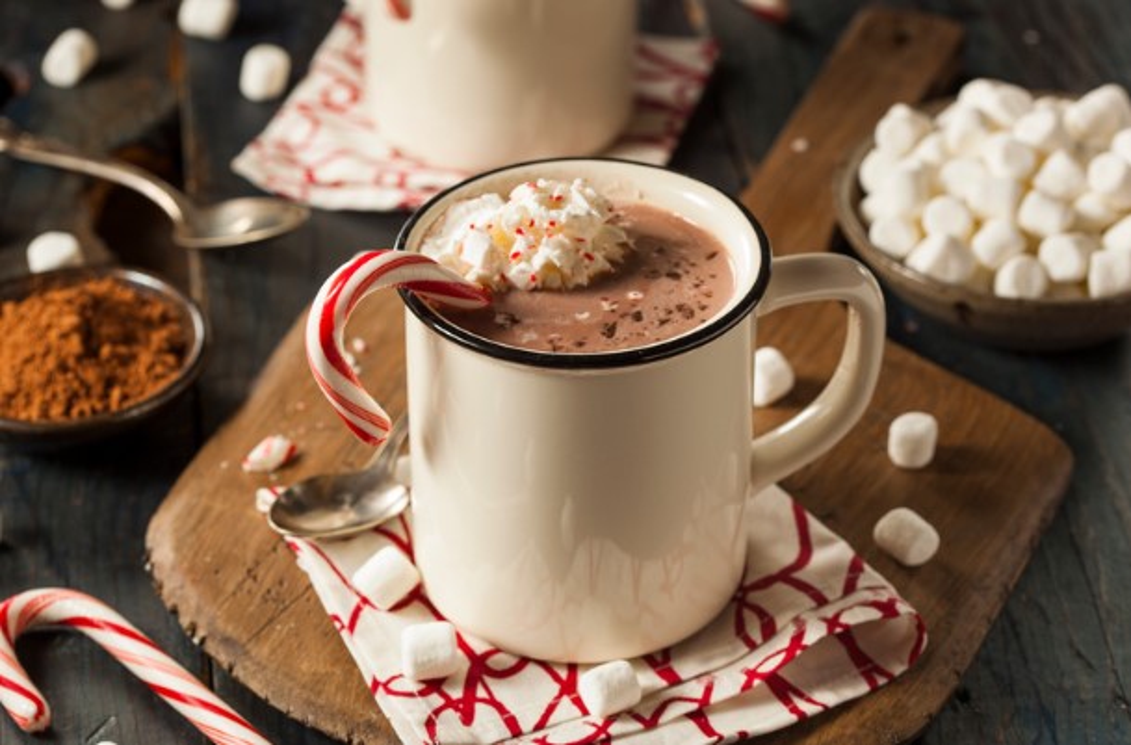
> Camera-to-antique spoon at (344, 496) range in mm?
633 millimetres.
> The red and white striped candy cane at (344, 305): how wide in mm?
36 millimetres.
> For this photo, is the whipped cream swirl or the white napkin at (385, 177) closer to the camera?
The whipped cream swirl.
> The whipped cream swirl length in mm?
45 millimetres.
